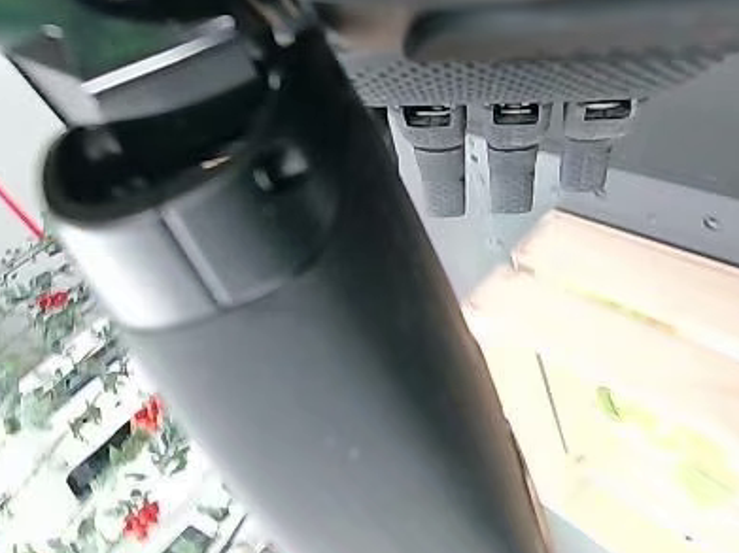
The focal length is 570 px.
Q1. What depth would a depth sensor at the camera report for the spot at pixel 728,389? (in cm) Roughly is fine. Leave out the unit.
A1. 32

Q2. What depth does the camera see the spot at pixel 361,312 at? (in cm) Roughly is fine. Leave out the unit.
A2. 6

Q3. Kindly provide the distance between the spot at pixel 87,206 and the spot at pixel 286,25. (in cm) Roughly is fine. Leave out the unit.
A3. 3

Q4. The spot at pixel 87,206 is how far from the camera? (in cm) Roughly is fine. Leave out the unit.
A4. 6

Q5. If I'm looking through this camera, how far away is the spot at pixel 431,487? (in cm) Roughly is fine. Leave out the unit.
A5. 7

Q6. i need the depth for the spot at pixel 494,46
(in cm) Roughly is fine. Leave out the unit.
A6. 6

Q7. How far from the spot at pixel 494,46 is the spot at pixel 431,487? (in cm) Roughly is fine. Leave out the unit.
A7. 6

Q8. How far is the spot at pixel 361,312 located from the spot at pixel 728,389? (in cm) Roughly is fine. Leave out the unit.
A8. 35

